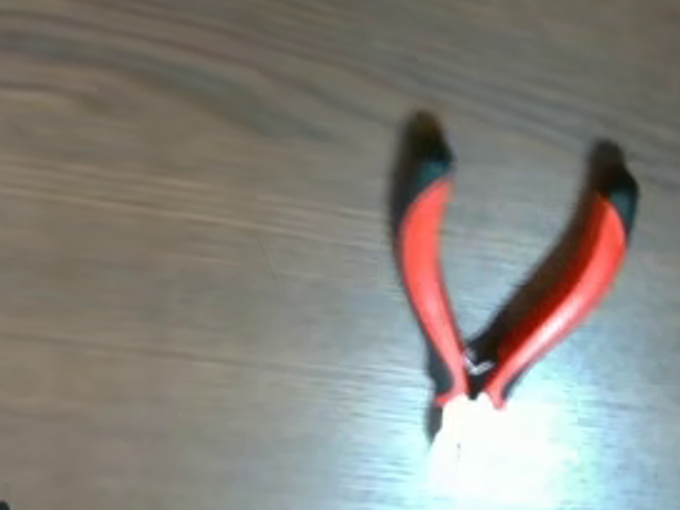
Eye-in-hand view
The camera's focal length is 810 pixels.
Give me the depth of the red cutters @ (423, 278). A rough figure will do. Answer: 23 cm
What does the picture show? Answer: A plier-like hand tool with red and black handles lies open on a wood-grain surface, with bright glare over its jaws.
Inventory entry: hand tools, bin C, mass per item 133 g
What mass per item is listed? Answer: The listed mass per item is 133 g.
Looking at this photo, what's the depth of the surface at (511, 33)? A rough figure will do. Answer: 22 cm
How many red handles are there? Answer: Two
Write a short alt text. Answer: Red and black hand tool lying on a brown wood-grain surface.
Has the surface at (88, 228) got more than 15 cm of space between it and the camera? Answer: Yes
